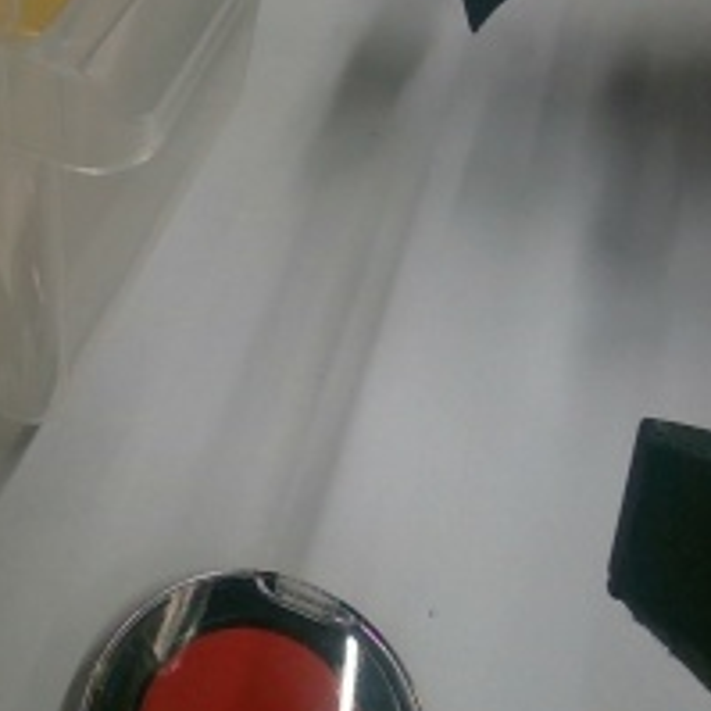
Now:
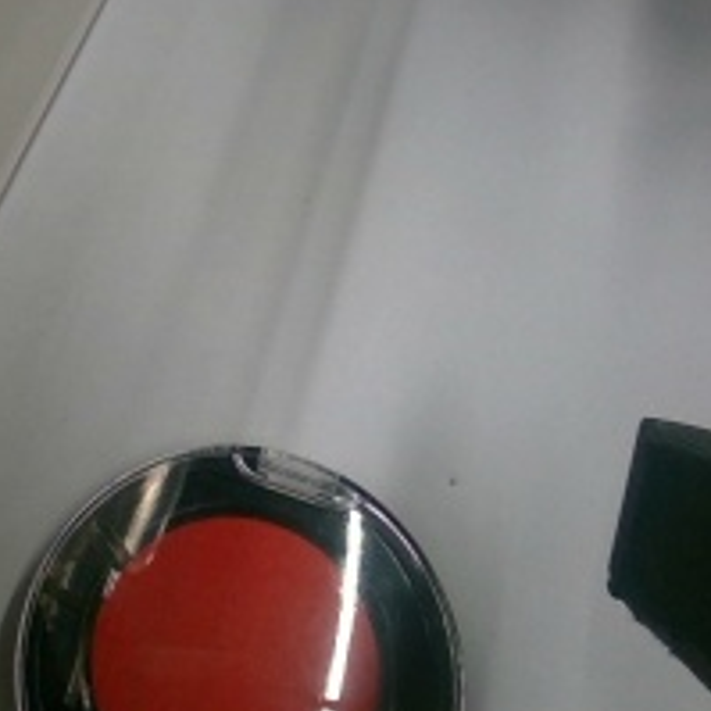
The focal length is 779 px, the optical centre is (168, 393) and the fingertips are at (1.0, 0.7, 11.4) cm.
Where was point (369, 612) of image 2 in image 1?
out of view
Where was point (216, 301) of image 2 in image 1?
[245, 454]
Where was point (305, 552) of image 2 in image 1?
[309, 660]
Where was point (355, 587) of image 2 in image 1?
[349, 692]
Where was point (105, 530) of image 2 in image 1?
[149, 634]
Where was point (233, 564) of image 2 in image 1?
[249, 667]
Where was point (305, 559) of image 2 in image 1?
[309, 666]
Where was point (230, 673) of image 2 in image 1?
out of view
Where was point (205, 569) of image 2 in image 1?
[227, 671]
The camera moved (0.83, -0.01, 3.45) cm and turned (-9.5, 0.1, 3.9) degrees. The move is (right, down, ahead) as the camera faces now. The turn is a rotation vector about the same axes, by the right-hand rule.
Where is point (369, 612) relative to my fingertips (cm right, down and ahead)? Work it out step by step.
In image 1: out of view, so can't triangulate
Estimated depth: about 11.3 cm
Right of the camera = (x - centre x) * depth / focal length = (369 - 168) * 11.3 / 779 = 2.9 cm
Down from the camera = (y - centre y) * depth / focal length = (612 - 393) * 11.3 / 779 = 3.2 cm
From the fingertips = (right, down, depth) - fingertips = (2.9, 3.2, 11.3) - (1.0, 0.7, 11.4) = (1.9, 2.5, -0.1) cm
Would the fingertips close on that exact spot? no
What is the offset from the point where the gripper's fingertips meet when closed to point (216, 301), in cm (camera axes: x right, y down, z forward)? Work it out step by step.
In image 1: (245, 454)
Lens distortion: small
Corrected for the turn = (245, 454) rotated by (9.5, -0.1, -3.9) degrees = (243, 319)
Disparity in x = 243 - 216 = 27 px
Pixels from centre = 243 - 168 = 75 px
Depth = (focal length * move right - pixels from centre * move ahead) / disparity = (779 * 0.83 - 75 * 3.45) / 27 = (646.57 - 258.75) / 27 = 387.82 / 27 = 14.4 cm
Right of the camera = (x - centre x) * depth / focal length = (216 - 168) * 14.4 / 779 = 0.9 cm
Down from the camera = (y - centre y) * depth / focal length = (301 - 393) * 14.4 / 779 = -1.7 cm
From the fingertips = (right, down, depth) - fingertips = (0.9, -1.7, 14.4) - (1.0, 0.7, 11.4) = (-0.1, -2.4, 3.0) cm
Would the fingertips close on that exact spot? no
